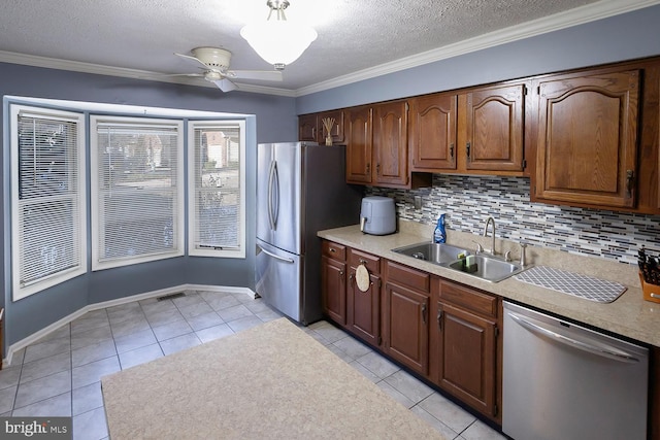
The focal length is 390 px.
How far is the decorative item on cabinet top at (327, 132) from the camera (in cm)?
384.6
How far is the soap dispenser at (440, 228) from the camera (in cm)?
316.2
